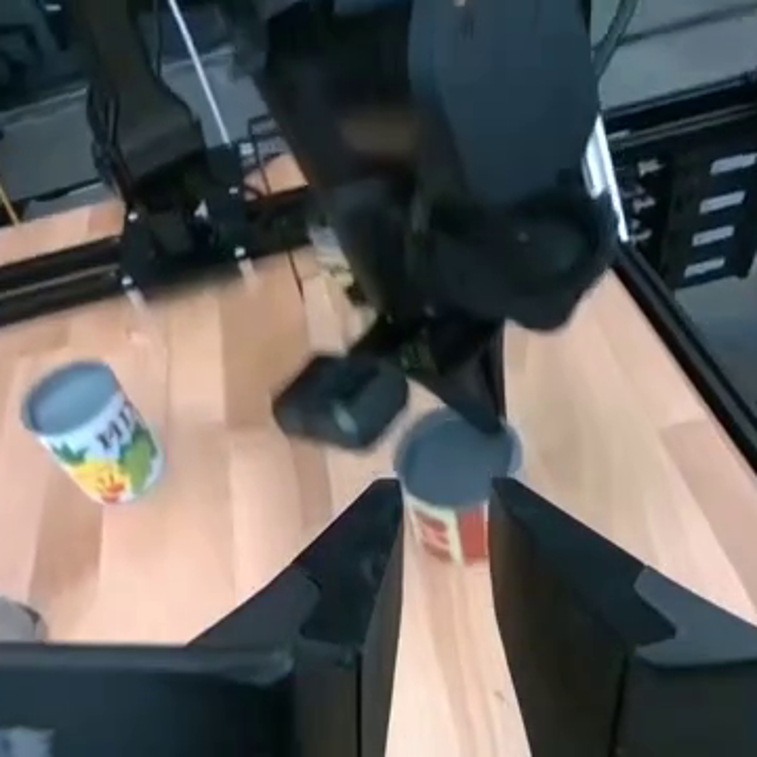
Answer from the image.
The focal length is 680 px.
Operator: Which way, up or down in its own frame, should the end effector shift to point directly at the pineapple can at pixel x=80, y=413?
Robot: down
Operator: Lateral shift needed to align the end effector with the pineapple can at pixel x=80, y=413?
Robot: 8.0 inches left
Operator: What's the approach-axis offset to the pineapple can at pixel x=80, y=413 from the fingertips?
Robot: 12.0 inches
